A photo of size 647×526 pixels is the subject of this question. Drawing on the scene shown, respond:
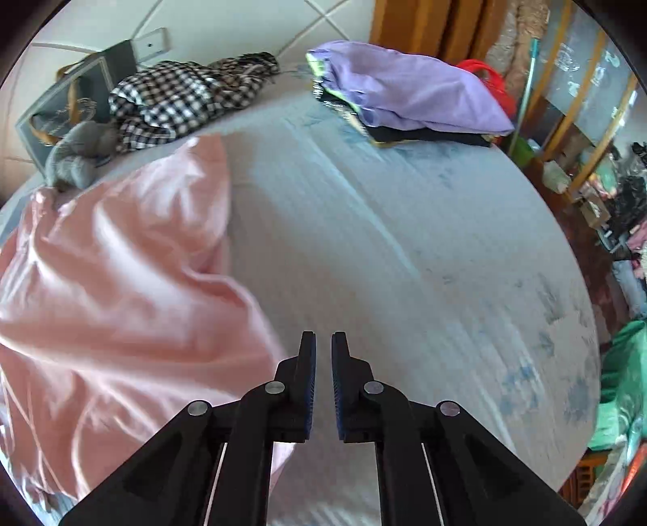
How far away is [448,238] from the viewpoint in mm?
209

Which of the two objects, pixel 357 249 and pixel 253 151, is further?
pixel 253 151

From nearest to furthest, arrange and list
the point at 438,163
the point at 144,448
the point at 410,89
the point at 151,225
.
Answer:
the point at 144,448
the point at 151,225
the point at 410,89
the point at 438,163

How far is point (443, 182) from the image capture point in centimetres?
24.5

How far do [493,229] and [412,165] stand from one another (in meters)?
0.116

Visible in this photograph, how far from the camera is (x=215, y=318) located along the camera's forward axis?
15.2 cm

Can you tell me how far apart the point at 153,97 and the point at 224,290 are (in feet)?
1.062

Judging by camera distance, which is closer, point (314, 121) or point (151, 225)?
point (151, 225)

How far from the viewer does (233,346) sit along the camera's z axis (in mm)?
149

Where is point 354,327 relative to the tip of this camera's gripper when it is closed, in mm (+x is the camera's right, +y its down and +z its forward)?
(21, 0, 40)

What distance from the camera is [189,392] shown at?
4.85 inches

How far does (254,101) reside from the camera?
0.315 m

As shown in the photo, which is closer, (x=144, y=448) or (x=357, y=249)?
(x=144, y=448)

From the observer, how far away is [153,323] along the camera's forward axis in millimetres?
142

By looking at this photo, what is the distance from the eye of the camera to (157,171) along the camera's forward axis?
21.0 centimetres

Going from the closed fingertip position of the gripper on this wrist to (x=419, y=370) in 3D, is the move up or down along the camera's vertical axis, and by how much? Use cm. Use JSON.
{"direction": "down", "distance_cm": 3.1}

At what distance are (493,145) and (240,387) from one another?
482 mm

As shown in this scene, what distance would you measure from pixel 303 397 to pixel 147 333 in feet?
0.429

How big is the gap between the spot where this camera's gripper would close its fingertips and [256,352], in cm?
4.7

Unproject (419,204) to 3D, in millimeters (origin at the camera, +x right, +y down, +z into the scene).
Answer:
(96, -68, 225)

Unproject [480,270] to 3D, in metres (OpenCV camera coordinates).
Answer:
(0.145, -0.003, 0.196)

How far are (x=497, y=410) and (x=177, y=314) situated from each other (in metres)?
0.251

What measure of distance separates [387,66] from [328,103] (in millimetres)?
102

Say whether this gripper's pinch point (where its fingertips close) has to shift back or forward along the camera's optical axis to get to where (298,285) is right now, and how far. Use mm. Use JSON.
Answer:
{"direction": "forward", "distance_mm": 51}

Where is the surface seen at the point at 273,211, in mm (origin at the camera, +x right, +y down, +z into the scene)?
(-42, -55, 211)

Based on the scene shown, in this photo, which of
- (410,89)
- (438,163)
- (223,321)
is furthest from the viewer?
(438,163)

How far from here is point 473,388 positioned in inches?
5.89
